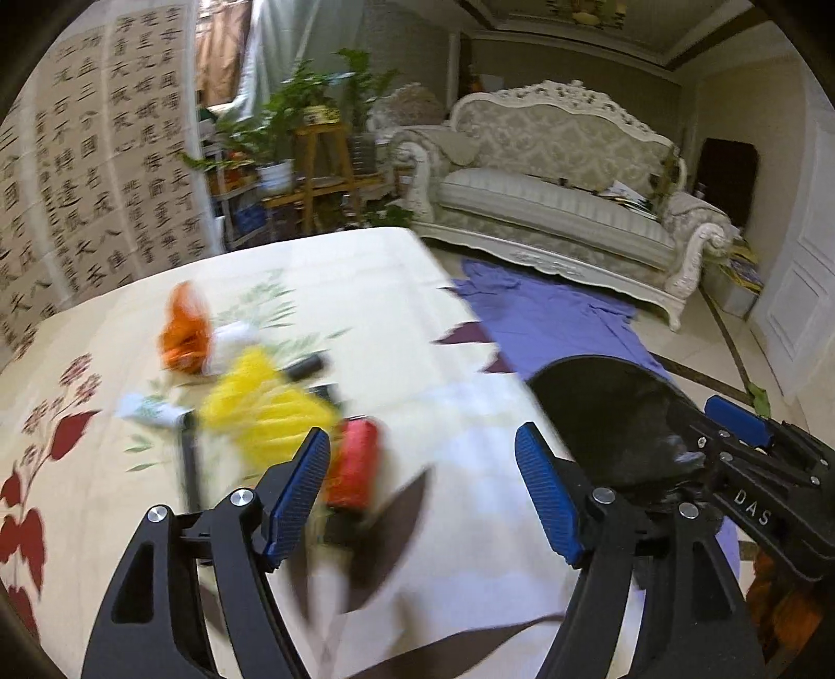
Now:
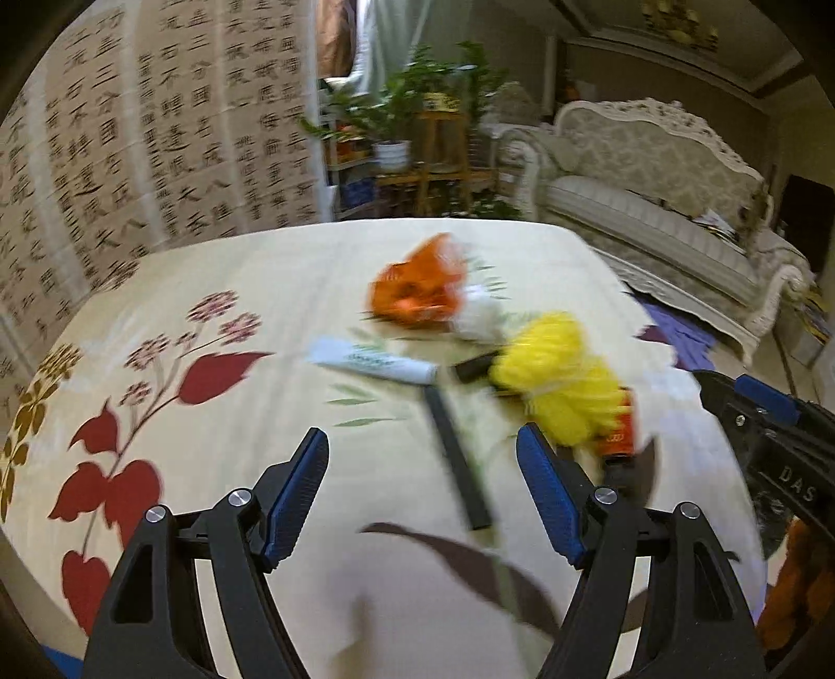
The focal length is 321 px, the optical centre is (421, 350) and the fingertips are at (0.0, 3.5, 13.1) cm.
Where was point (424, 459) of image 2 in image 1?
[174, 500]
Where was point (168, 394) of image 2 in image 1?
[45, 453]
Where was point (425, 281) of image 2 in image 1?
[181, 330]
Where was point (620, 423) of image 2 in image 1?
[343, 464]
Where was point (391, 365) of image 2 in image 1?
[158, 414]
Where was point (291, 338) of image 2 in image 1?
[114, 394]
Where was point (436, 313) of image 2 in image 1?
[193, 358]
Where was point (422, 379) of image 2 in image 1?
[173, 425]
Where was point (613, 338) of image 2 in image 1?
[398, 350]
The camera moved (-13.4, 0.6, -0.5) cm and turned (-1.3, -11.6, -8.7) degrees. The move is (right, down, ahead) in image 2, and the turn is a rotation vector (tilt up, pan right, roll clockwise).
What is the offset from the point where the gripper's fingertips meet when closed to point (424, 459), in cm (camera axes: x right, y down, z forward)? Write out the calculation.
Same point in image 1: (174, 500)
Lens distortion: too large to triangulate
Depth ≈ 17.1 cm
Right of the camera ≈ 0.2 cm
Down from the camera ≈ 6.0 cm
Offset = (right, down, depth) - fingertips = (0.2, 6.0, 17.1) - (0.0, 3.5, 13.1) = (0.2, 2.5, 4.0) cm
Between the fingers? no
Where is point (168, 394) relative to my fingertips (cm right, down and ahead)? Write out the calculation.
Same point in image 1: (45, 453)
Lens distortion: too large to triangulate
Depth ≈ 19.5 cm
Right of the camera ≈ -20.2 cm
Down from the camera ≈ 3.5 cm
Offset = (right, down, depth) - fingertips = (-20.2, 3.5, 19.5) - (0.0, 3.5, 13.1) = (-20.2, 0.0, 6.4) cm
Between the fingers? no
